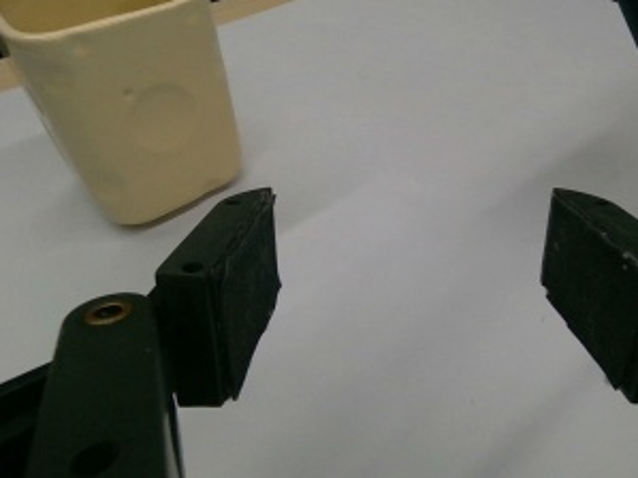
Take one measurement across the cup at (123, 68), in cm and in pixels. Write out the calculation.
Actual size ≈ 8.5 cm
Edge pixels: (41, 116), (211, 18)
Apparent size = √((211 − 41)² + (116 − 18)²) = 196 px
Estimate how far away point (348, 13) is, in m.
0.45
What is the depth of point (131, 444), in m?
0.05
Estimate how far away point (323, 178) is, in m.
0.28
